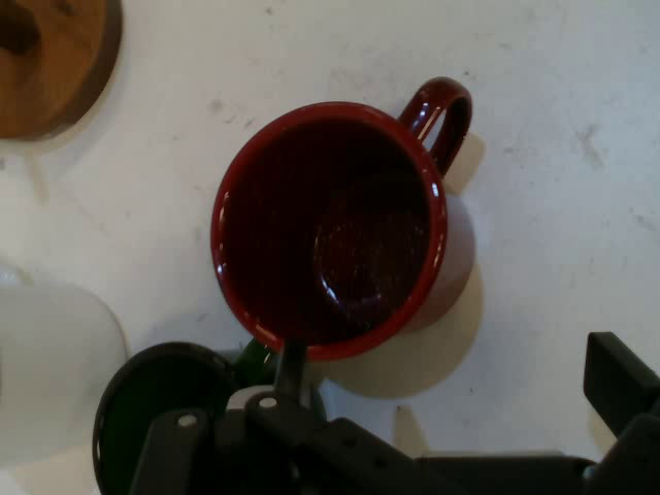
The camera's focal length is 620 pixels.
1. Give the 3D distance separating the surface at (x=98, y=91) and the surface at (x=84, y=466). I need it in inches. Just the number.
9.2
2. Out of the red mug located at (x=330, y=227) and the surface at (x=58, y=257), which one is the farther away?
surface at (x=58, y=257)
